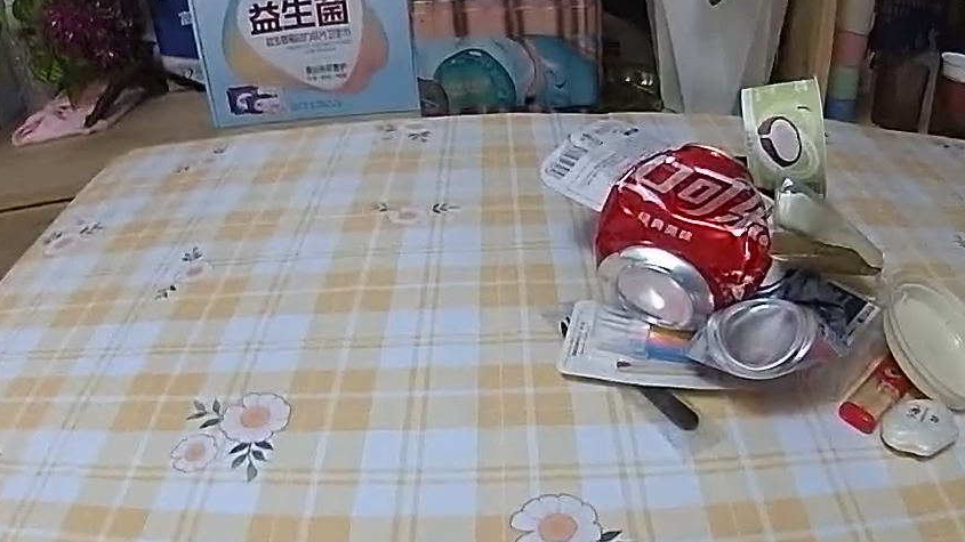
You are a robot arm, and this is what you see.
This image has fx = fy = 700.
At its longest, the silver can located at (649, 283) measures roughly 6 centimetres.
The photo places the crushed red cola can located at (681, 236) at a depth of 37 centimetres.
